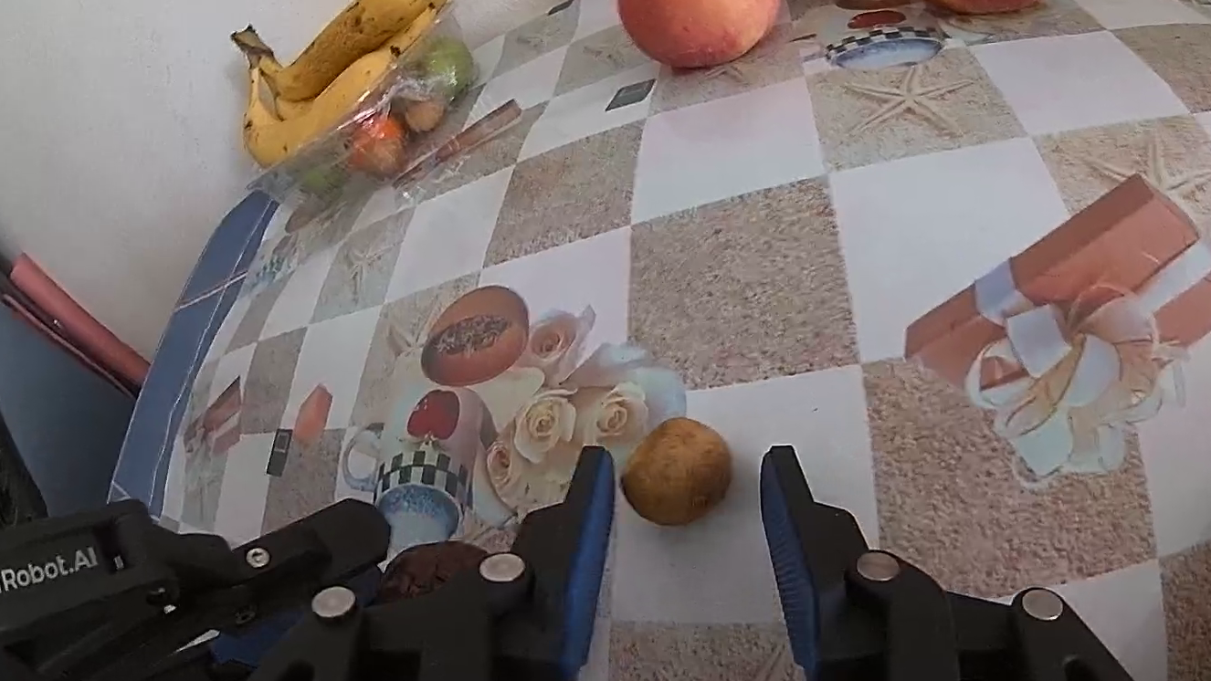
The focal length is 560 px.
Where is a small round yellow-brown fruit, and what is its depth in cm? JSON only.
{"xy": [676, 476], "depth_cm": 12.0}
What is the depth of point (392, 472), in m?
0.179
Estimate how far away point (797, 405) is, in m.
0.136
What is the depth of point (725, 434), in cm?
13.9
